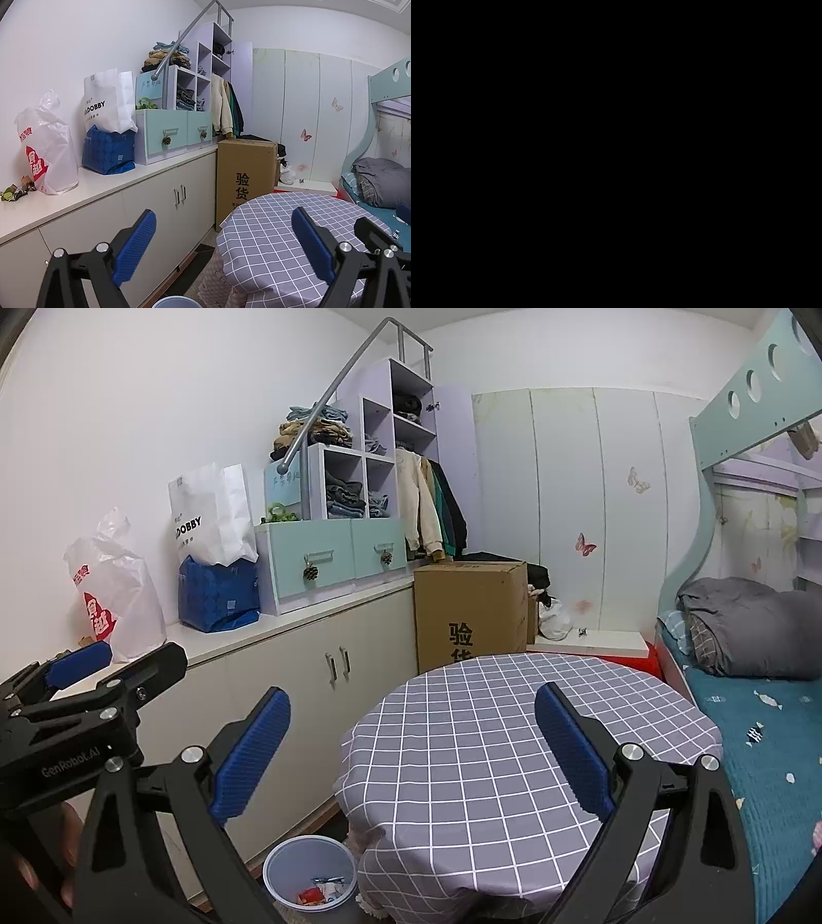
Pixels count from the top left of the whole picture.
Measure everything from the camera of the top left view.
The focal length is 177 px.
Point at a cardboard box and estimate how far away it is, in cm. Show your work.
Position in the image: (244, 171)
Edge pixels: (216, 184), (274, 186)
Apparent span = sqrt((274 - 216)^2 + (186 - 184)^2) = 58 px
True span: about 46.3 cm
Depth = focal length * true span / apparent span = 177 * 46.3 / 58 = 141.3 cm
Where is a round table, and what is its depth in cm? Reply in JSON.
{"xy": [267, 228], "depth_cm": 48.7}
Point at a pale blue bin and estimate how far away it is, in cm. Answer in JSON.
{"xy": [176, 307], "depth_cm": 60.7}
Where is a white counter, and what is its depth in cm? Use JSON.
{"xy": [87, 196], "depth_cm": 46.1}
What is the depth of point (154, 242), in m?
0.805
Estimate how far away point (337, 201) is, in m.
0.636
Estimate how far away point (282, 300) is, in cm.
25.1
